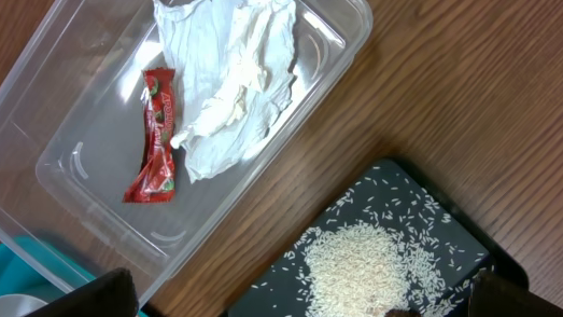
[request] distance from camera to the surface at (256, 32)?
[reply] The range from the camera to the surface at (256, 32) is 31 cm.
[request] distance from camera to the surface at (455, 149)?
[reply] The range from the camera to the surface at (455, 149) is 33 cm.
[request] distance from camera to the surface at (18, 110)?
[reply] The range from the camera to the surface at (18, 110) is 30 cm.
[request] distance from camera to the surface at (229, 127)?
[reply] The range from the camera to the surface at (229, 127) is 34 cm.
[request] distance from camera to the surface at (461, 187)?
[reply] The range from the camera to the surface at (461, 187) is 33 cm.
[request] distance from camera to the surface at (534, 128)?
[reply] The range from the camera to the surface at (534, 128) is 31 cm.
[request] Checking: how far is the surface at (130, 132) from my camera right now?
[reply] The distance between the lens and the surface at (130, 132) is 37 cm.
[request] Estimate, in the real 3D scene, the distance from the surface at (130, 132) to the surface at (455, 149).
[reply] The segment joining the surface at (130, 132) and the surface at (455, 149) has a length of 33 cm.
